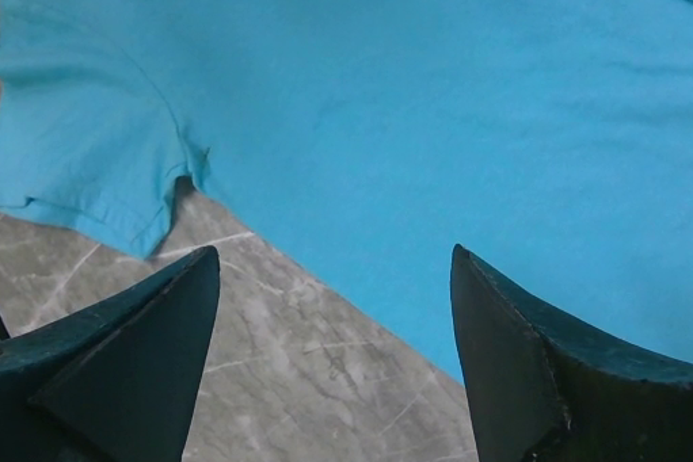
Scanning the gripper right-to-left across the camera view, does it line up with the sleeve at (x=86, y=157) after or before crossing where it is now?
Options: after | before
after
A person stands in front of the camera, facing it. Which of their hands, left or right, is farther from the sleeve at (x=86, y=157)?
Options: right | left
left
